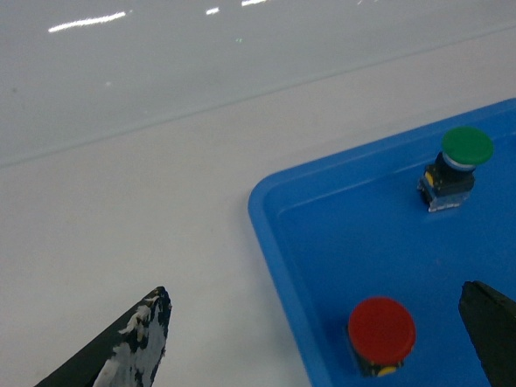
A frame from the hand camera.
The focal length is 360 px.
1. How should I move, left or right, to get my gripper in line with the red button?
From what I can see, right.
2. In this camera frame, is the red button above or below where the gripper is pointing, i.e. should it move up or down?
The gripper should go down.
